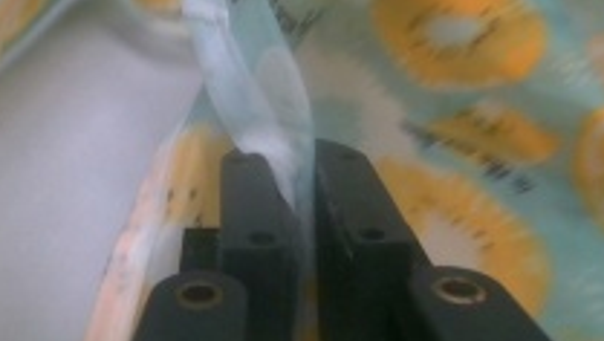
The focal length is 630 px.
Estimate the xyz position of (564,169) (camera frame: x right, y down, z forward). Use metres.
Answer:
(0.050, 0.000, 0.126)

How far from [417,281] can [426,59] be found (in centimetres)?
8.6

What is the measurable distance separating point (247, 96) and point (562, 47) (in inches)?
3.02

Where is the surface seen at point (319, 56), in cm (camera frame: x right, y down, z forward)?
(0.4, -2.7, 14.8)

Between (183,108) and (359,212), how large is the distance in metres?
0.083

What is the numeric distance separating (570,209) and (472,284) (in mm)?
58

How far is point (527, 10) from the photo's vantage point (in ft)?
0.500

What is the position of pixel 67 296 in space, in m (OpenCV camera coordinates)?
(-0.048, 0.026, 0.125)

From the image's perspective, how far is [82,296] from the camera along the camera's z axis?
0.123m

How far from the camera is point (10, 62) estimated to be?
0.163 metres

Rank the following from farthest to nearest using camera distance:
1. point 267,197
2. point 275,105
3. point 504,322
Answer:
point 275,105 → point 267,197 → point 504,322

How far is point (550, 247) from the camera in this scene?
0.114 m

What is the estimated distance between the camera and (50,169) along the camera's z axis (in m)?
0.145

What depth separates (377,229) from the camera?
0.261 ft

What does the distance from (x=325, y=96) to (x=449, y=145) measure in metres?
0.029

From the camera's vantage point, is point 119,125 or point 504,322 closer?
point 504,322

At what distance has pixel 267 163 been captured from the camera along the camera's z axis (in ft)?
0.323

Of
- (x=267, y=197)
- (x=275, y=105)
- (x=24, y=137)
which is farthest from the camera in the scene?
(x=24, y=137)

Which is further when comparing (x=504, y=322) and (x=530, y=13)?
(x=530, y=13)

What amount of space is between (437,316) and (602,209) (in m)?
0.068

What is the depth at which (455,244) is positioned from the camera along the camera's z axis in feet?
0.377

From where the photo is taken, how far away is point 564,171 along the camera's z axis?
12.6cm
